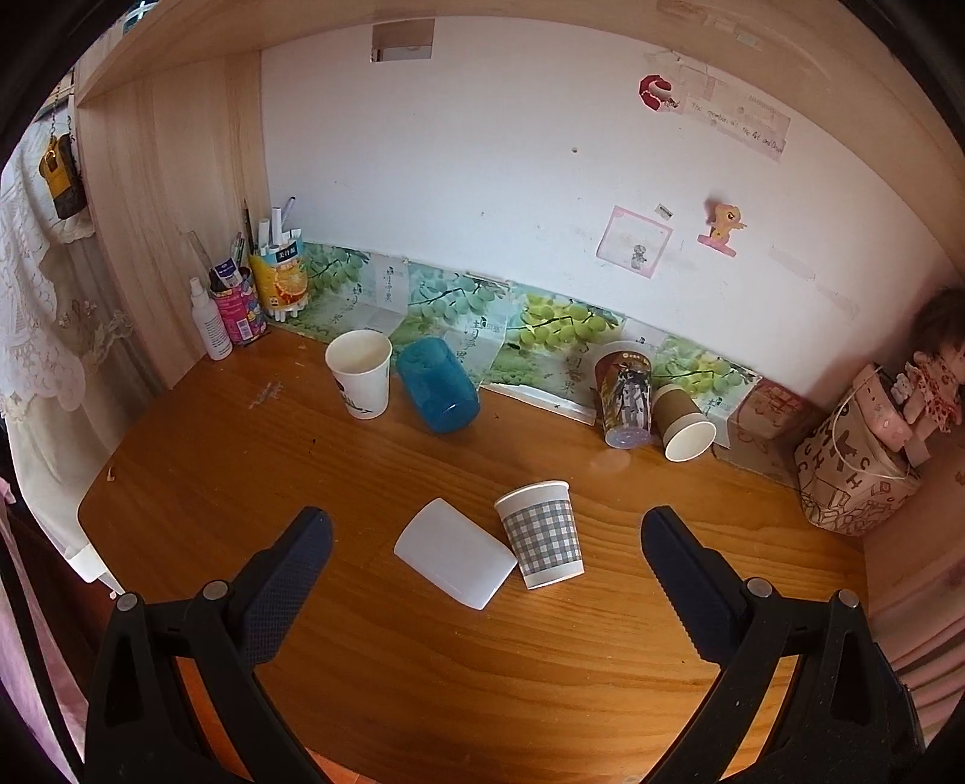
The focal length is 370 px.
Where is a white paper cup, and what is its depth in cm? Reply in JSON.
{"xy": [356, 357], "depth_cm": 39.5}
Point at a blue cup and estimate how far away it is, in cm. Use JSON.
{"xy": [440, 390], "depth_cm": 39.8}
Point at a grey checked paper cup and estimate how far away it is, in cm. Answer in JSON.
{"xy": [537, 518], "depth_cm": 30.1}
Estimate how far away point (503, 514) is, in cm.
31.6
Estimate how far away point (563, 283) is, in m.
0.445
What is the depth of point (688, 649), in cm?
27.3
